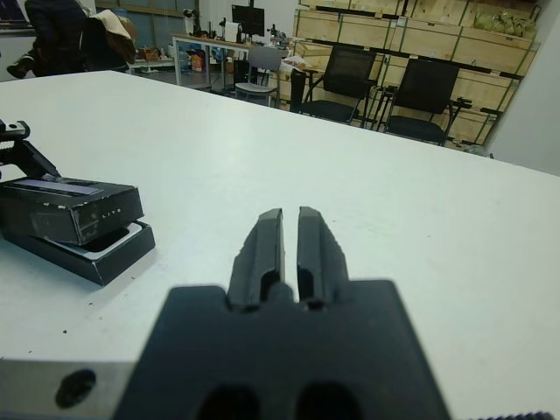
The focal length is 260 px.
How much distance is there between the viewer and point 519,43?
197.5 centimetres

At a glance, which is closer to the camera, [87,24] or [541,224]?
[541,224]

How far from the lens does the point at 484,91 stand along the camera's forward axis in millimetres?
2211

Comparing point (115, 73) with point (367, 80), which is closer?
point (115, 73)

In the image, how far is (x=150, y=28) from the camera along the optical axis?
11.986 ft

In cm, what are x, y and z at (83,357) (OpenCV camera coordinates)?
(-10.9, 7.1, 13.6)

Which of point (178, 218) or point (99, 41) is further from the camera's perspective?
point (99, 41)

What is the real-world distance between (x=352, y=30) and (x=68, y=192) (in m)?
3.096

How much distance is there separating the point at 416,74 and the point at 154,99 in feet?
7.517

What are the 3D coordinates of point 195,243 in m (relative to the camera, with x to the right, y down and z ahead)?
(-0.079, 0.016, 0.220)

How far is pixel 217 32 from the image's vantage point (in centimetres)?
332.6

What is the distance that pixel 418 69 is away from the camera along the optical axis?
213.9cm

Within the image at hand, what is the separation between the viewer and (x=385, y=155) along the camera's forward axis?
46.6 centimetres

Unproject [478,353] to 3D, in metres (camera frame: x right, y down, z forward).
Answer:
(0.124, 0.085, 0.168)

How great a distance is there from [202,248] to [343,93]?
257.3 centimetres

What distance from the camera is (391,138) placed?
0.559m

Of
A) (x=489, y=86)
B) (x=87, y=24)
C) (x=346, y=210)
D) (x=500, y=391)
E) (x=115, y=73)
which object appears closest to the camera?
(x=500, y=391)

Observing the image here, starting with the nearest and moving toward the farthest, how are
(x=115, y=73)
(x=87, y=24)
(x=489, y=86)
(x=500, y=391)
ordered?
(x=500, y=391) → (x=115, y=73) → (x=87, y=24) → (x=489, y=86)

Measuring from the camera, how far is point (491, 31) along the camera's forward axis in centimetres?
206.1

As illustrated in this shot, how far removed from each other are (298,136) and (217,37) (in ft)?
12.070

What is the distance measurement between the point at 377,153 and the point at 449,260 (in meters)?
0.278

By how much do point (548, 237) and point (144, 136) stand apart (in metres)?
0.564

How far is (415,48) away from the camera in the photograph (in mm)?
2325
